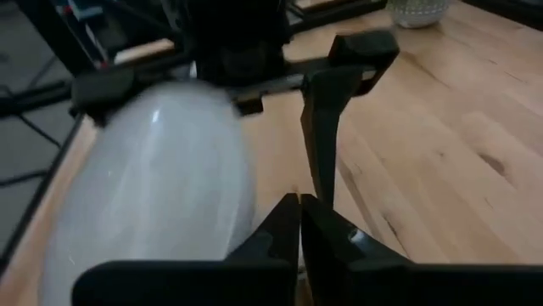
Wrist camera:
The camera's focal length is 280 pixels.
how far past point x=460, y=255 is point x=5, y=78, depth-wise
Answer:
By about 2501 millimetres.
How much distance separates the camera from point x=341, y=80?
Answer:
Close to 148 millimetres.
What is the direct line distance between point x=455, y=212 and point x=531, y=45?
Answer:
Just about 311 millimetres.
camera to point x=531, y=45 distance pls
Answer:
Point x=531, y=45 sits about 370 millimetres away.
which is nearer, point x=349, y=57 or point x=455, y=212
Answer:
Should be point x=349, y=57.
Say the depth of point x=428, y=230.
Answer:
Approximately 224 millimetres.
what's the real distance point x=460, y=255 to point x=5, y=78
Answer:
3845 millimetres or so.
